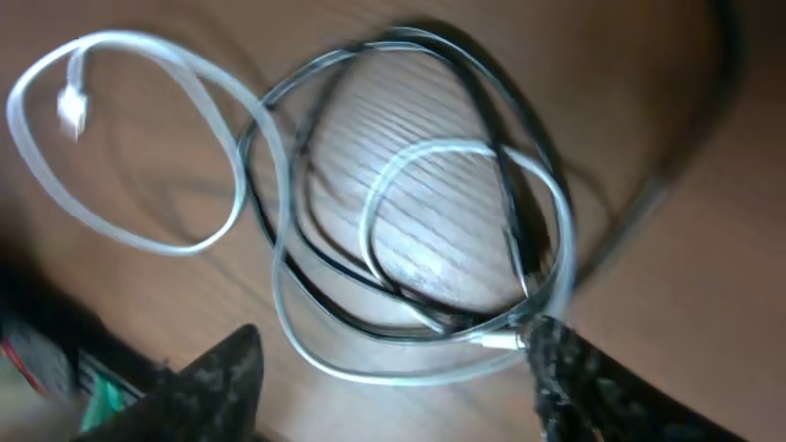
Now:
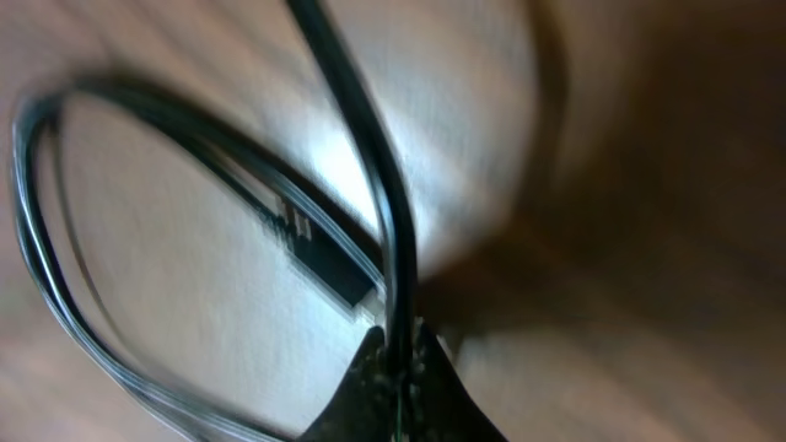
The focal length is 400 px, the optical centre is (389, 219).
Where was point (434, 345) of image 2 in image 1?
on the gripper
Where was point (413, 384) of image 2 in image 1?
on the gripper
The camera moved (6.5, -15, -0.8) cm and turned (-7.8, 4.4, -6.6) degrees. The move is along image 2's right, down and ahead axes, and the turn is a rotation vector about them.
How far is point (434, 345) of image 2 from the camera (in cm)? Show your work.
Match in image 1: it moves with the camera, so can't triangulate
Depth by eye ≈ 8.5 cm
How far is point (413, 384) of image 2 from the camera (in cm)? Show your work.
Match in image 1: it moves with the camera, so can't triangulate
Depth by eye ≈ 6.9 cm
